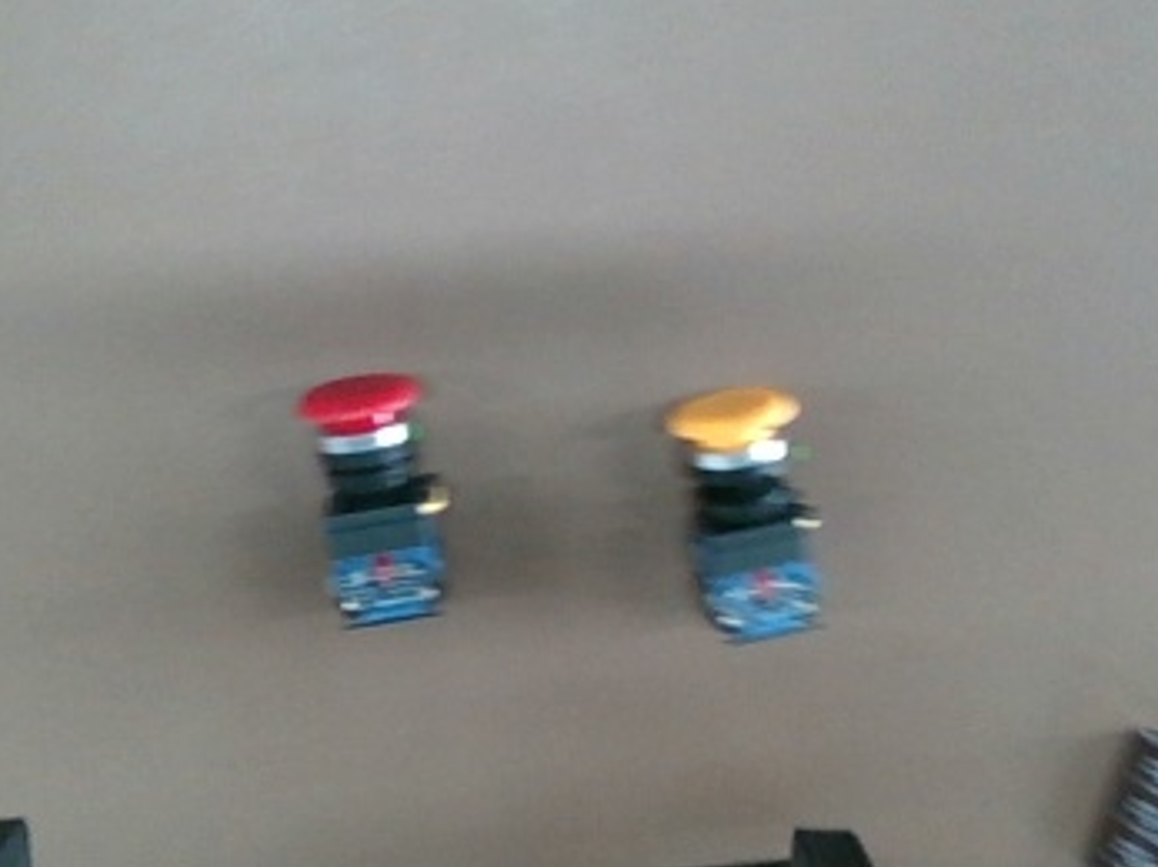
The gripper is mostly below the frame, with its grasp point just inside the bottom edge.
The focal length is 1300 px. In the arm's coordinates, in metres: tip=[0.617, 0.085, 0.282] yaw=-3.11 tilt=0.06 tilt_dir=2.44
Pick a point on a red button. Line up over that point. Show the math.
Red button: at (348, 405)
Where the gripper would land: (433, 440)
Error right in the picture: about -0.027 m
Error up in the picture: about 0.017 m
Picture right, in the arm's axes = (cos(yaw), sin(yaw)) = (cos(-3.11), sin(-3.11)) = (-1.000, -0.032)
Picture up, in the arm's axes = (-sin(yaw), cos(yaw)) = (0.032, -1.000)
Move = error right * picture right + error up * picture up = -0.027 * (-1.000, -0.032) + 0.017 * (0.032, -1.000) = (0.028, -0.016) m
Target = tip + move = (0.617, 0.085) + (0.028, -0.016) = (0.645, 0.069) m
Length of the move = sqrt(0.028^2 + (-0.016)^2) = 0.032 m
Already lined up (within 0.02 m)? 0.032 >= 0.02, so no
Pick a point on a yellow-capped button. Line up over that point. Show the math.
Yellow-capped button: at (735, 418)
Where the gripper would land: (433, 440)
Error right in the picture: about 0.097 m
Error up in the picture: about 0.010 m
Picture right, in the arm's axes = (cos(yaw), sin(yaw)) = (cos(-3.11), sin(-3.11)) = (-1.000, -0.032)
Picture up, in the arm's axes = (-sin(yaw), cos(yaw)) = (0.032, -1.000)
Move = error right * picture right + error up * picture up = 0.097 * (-1.000, -0.032) + 0.010 * (0.032, -1.000) = (-0.097, -0.013) m
Target = tip + move = (0.617, 0.085) + (-0.097, -0.013) = (0.520, 0.072) m
Length of the move = sqrt((-0.097)^2 + (-0.013)^2) = 0.098 m
Already lined up (within 0.02 m)? 0.098 >= 0.02, so no
